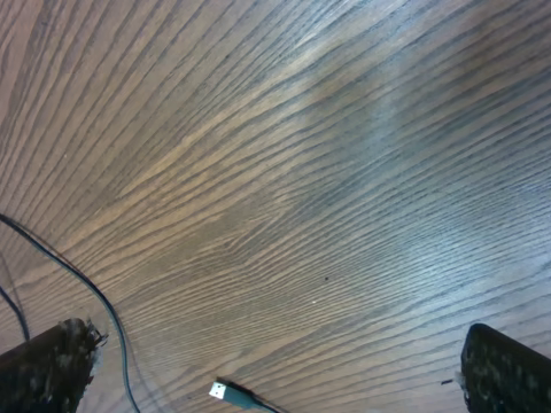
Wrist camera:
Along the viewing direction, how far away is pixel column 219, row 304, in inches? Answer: 11.8in.
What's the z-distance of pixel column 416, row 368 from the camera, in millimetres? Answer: 260mm.
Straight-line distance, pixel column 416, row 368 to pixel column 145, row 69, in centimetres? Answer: 26.7cm.
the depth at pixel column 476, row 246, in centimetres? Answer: 20.2cm.
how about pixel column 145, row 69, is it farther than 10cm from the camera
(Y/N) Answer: Y.
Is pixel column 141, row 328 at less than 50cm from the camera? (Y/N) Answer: Y.
